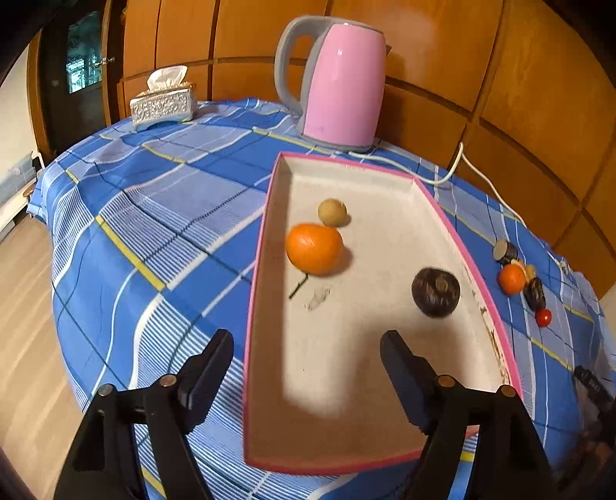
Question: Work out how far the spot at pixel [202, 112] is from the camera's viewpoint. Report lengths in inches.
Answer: 19.8

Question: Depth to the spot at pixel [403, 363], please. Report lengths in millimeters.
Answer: 84

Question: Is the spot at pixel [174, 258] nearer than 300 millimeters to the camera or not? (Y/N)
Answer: Y

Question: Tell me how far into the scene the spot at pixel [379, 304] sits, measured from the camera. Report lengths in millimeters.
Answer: 172

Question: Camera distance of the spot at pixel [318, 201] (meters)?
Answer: 0.252

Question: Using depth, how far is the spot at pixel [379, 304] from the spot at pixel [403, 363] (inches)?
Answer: 3.6

